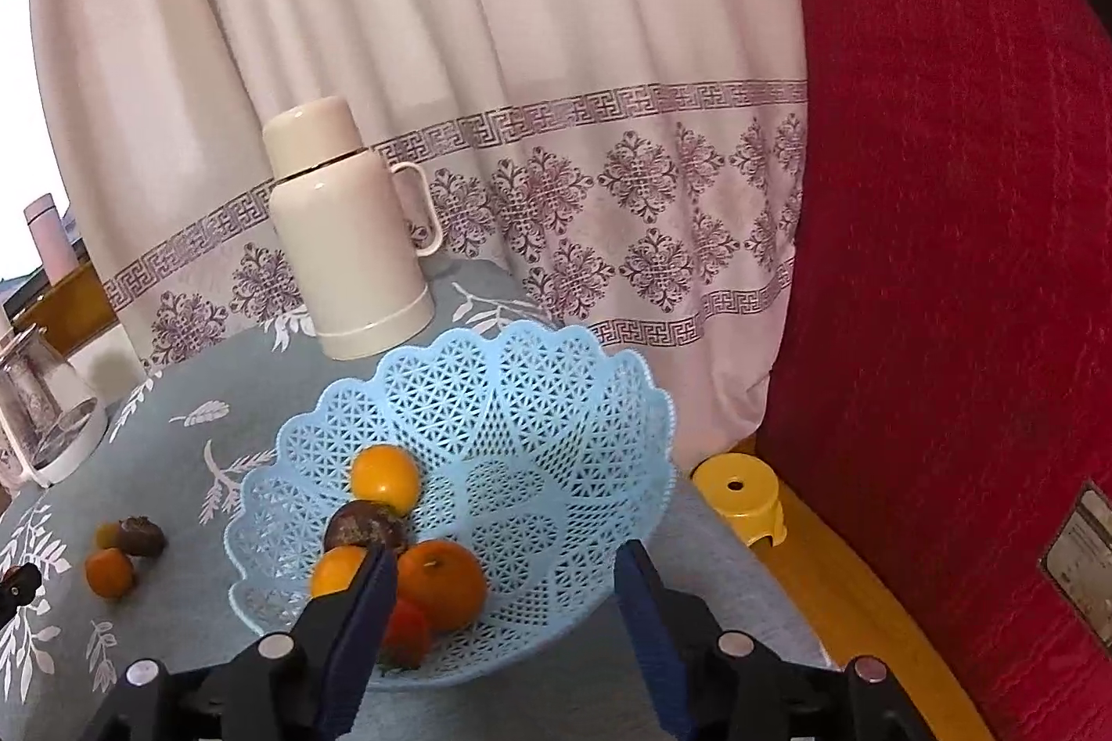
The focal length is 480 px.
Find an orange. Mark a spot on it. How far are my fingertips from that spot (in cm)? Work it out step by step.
Where the fingertips would meet: at (510, 559), depth ≈ 12.9 cm
Orange: at (382, 471), depth ≈ 24.2 cm
Ahead = object depth - fingertip depth = 24.2 - 12.9 = 11.3 cm
Right of the fingertips ≈ -6.5 cm
Down from the fingertips ≈ -1.4 cm
Total distance = sqrt(ahead^2 + right^2 + down^2) = sqrt(11.3^2 + (-6.5)^2 + (-1.4)^2) = 13.1 cm
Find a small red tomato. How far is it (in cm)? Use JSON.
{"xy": [408, 637], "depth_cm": 15.7}
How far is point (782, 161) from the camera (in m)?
0.724
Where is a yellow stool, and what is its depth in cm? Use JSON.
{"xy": [738, 485], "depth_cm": 93.7}
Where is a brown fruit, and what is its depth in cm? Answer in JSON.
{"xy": [360, 524], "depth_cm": 21.5}
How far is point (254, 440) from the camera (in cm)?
35.9
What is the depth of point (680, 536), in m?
0.205
